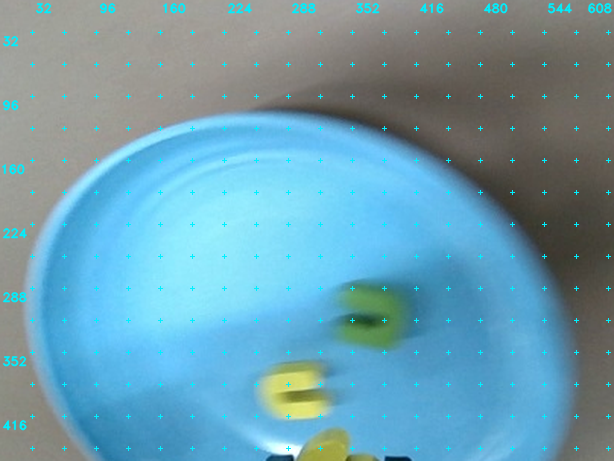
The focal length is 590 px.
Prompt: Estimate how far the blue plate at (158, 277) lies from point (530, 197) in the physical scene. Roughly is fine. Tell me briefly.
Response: The segment joining point (530, 197) and the blue plate at (158, 277) has a length of 141 mm.

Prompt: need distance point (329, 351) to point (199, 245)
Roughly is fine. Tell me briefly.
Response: The straight-line distance between point (329, 351) and point (199, 245) is 64 mm.

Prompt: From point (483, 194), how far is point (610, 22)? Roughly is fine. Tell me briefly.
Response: The estimated distance from point (610, 22) to point (483, 194) is 64 mm.

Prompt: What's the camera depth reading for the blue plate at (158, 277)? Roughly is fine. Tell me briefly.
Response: The blue plate at (158, 277) lies at roughly 232 mm from the camera.

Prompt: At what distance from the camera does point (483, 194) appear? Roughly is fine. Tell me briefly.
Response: From the lens, point (483, 194) is about 195 mm away.

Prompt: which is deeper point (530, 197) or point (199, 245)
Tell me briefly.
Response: Comparing how far point (530, 197) and point (199, 245) are from the camera, the farther is point (199, 245).

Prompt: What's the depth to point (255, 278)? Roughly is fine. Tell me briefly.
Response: Point (255, 278) appears at a camera distance of 224 mm.

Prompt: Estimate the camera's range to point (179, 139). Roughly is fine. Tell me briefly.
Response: Relative to the camera, point (179, 139) sits at a depth of 191 mm.

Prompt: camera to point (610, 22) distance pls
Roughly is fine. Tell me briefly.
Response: The distance from the camera to point (610, 22) is 168 mm.

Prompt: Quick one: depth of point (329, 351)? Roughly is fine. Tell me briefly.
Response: Point (329, 351) lies at roughly 228 mm from the camera.

